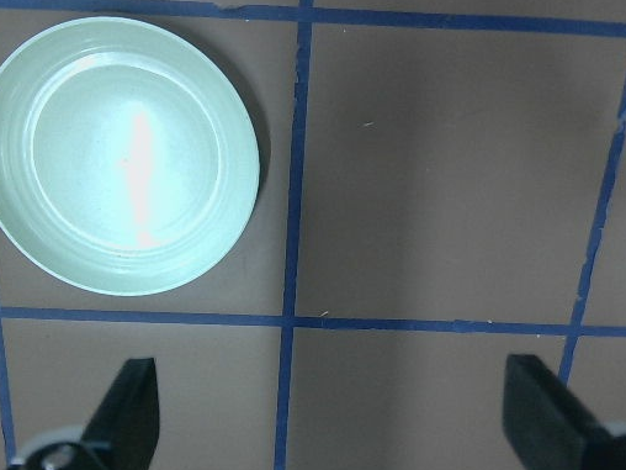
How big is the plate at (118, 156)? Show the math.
True size ≈ 19.8 cm
Edge pixels: (13, 53), (219, 260)
Size in pixels = sqrt((219 - 13)^2 + (260 - 53)^2) = 292 px
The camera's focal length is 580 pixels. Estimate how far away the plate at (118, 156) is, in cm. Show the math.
Depth = focal length * true size / size in pixels = 580 * 19.8 / 292 = 39.3 cm
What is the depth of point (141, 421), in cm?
12.9
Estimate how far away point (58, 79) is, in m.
0.403
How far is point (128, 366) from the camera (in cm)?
13.7
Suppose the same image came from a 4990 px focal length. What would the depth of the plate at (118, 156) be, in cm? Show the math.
Depth = focal length * true size / size in pixels = 4990 * 19.8 / 292 = 338.4 cm
